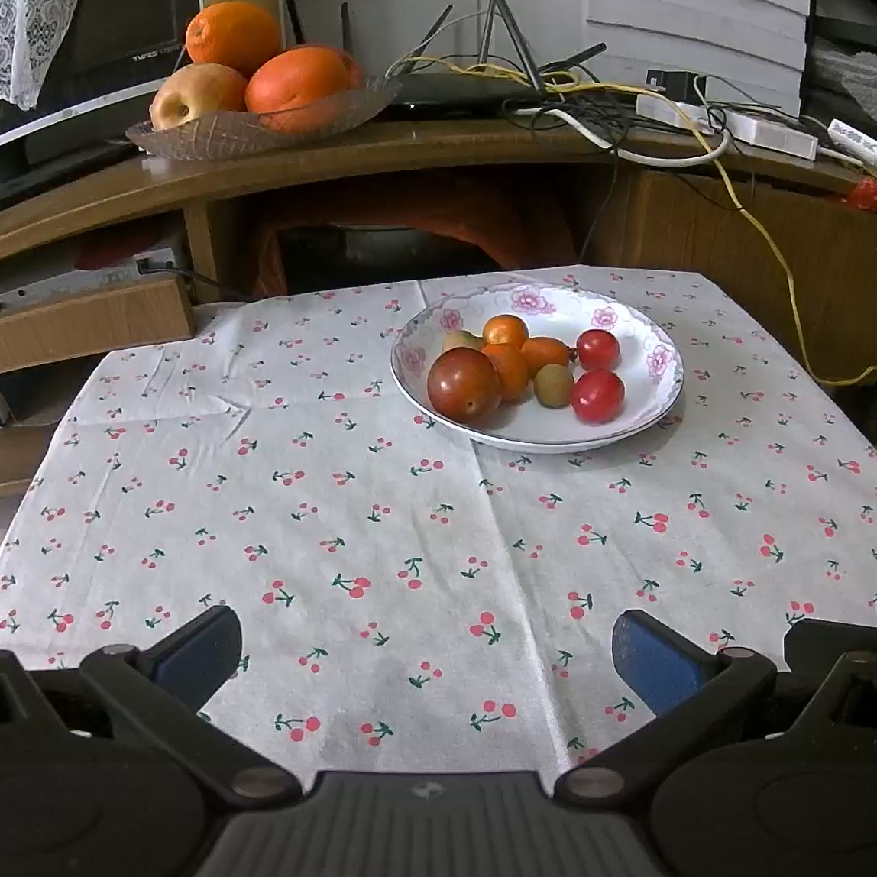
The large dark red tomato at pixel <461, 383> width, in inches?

1.6 in

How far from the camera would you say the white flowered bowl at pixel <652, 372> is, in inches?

13.4 in

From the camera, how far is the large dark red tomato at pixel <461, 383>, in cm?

30.2 cm

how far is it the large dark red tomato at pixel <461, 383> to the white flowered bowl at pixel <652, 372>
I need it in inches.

5.2 in

